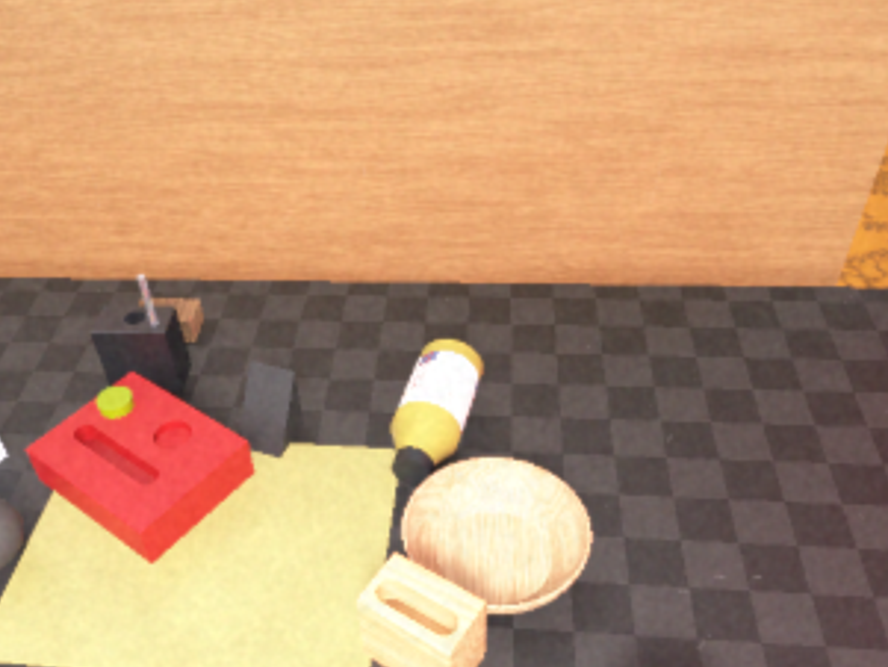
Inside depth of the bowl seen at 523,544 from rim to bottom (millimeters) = 34
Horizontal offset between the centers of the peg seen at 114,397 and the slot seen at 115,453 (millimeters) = 54
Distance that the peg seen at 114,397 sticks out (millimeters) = 10
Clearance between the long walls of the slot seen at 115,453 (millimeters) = 18
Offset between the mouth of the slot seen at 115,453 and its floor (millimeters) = 17
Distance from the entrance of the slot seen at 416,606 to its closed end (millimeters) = 23
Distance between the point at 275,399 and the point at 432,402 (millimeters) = 131
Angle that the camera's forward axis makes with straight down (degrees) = 50
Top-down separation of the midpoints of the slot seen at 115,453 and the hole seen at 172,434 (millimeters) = 46
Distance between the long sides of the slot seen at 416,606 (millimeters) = 19
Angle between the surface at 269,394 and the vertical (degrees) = 35
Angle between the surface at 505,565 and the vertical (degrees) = 90
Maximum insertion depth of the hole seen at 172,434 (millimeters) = 9
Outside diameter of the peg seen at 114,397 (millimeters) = 29
